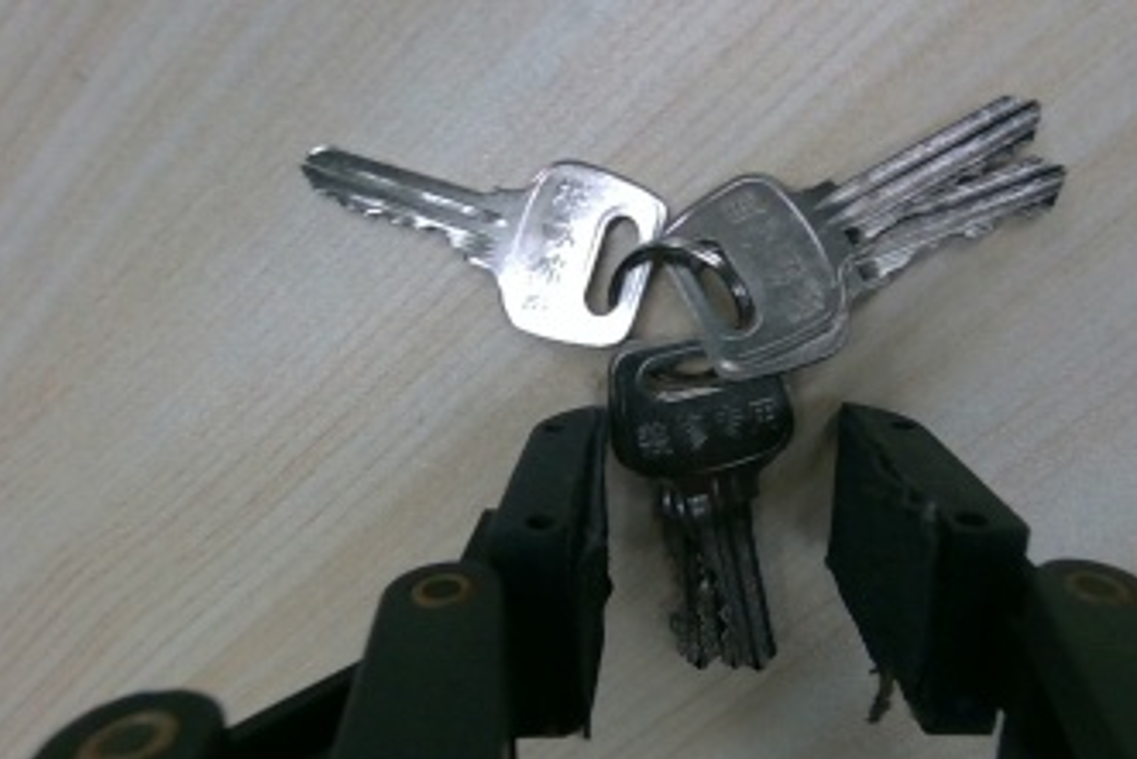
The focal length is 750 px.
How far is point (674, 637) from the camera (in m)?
0.120
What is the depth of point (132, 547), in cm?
12.5
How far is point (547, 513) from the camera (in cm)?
7.4
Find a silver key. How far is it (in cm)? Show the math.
Location: (527, 231)
Edge pixels: (307, 177), (647, 274)
Apparent span = √((647 − 307)² + (274 − 177)²) = 354 px
True span ≈ 5.2 cm
Distance = focal length × true span / apparent span = 750 × 5.2 / 354 = 11.0 cm
